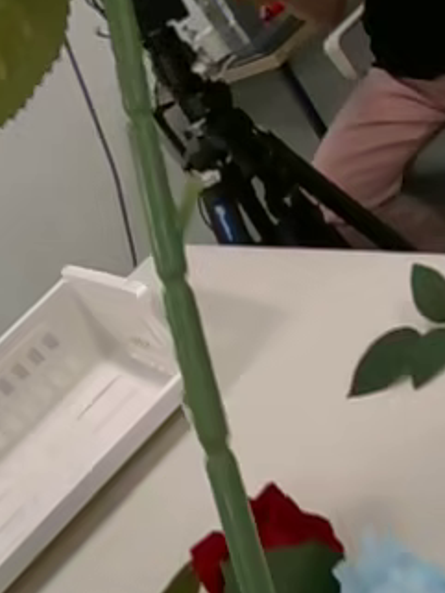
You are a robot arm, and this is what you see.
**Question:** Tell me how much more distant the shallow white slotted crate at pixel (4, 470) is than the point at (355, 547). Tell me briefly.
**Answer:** Roughly 39.7 cm farther from the camera.

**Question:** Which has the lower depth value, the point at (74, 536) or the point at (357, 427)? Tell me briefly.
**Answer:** Should be the point at (357, 427).

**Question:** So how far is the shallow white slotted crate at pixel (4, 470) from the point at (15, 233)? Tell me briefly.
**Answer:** About 166.3 cm.

